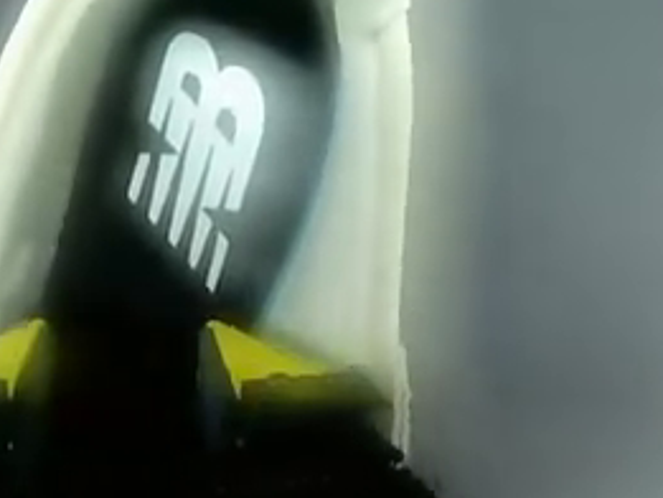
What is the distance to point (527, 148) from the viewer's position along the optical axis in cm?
20.5

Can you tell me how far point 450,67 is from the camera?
0.612ft

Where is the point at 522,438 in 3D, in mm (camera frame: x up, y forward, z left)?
(-93, 241, -99)

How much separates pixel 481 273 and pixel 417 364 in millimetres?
42

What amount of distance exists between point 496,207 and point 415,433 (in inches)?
3.72

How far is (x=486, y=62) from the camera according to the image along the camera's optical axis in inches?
7.53

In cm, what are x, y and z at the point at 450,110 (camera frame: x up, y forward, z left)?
(4.7, 19.0, -4.6)

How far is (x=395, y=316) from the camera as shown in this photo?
0.200 m

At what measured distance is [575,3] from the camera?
0.202m

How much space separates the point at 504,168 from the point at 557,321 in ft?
0.256

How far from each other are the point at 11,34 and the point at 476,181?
173 millimetres

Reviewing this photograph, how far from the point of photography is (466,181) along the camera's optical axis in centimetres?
19.8

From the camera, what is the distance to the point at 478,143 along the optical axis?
196mm

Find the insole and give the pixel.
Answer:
(186, 151)

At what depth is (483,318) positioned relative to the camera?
214 mm
